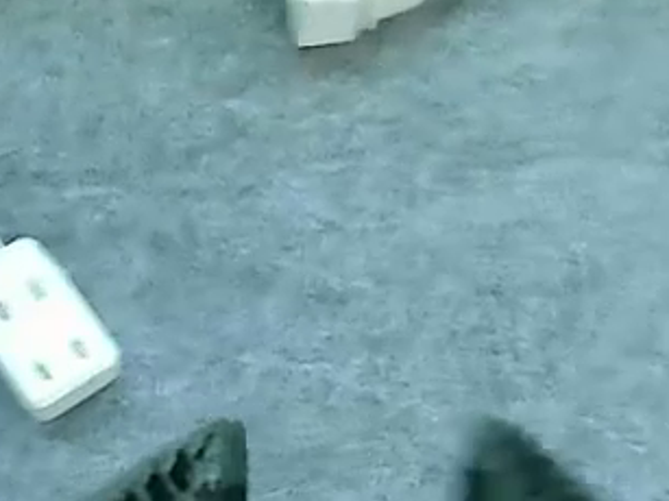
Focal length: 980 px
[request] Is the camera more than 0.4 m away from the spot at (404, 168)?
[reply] nope
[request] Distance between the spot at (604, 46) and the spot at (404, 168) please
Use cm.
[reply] ~7.5 cm
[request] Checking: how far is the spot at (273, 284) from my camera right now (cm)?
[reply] The depth is 29.9 cm.
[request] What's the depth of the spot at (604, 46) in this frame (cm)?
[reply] The spot at (604, 46) sits about 31.4 cm away.
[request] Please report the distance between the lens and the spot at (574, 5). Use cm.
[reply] About 31.7 cm.
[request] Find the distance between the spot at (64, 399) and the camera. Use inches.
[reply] It's 10.9 in away.
